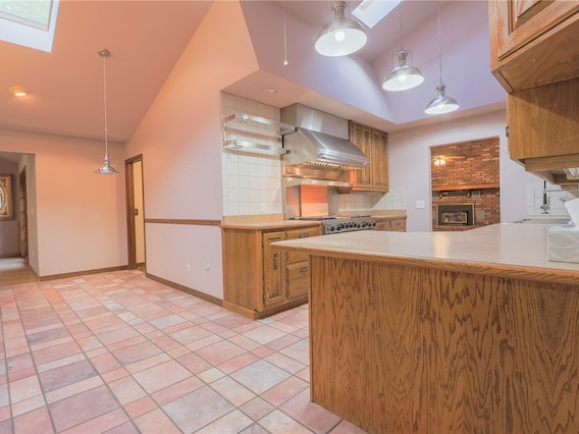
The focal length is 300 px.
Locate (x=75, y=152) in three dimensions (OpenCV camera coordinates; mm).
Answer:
(-3669, -1111, 4977)

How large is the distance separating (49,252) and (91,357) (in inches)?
138

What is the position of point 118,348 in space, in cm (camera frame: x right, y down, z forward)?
(-140, 108, 238)

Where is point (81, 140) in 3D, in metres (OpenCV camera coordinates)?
(-3.61, -1.33, 5.02)

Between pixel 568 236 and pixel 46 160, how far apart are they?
243 inches

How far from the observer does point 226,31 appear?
306 cm

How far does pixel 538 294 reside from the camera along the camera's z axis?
103 centimetres

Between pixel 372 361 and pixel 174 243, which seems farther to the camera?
pixel 174 243

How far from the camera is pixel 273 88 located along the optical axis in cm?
329

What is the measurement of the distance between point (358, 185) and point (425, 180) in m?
1.21

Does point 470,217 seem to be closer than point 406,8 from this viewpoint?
No

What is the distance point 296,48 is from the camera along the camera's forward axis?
325 centimetres

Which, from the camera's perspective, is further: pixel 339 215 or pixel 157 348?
pixel 339 215

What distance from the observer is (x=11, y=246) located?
7390mm

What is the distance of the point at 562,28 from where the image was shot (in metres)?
0.81

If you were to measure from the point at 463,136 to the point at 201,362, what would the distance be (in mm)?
4760

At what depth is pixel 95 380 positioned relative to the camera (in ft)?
6.31

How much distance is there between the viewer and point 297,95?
11.5 ft

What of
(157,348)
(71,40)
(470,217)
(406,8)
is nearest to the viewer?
(157,348)

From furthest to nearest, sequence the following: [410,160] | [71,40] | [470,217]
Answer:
[470,217], [410,160], [71,40]

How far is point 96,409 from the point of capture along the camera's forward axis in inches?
64.7

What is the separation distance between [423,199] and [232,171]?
11.2 ft

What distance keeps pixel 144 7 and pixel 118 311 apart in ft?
10.7
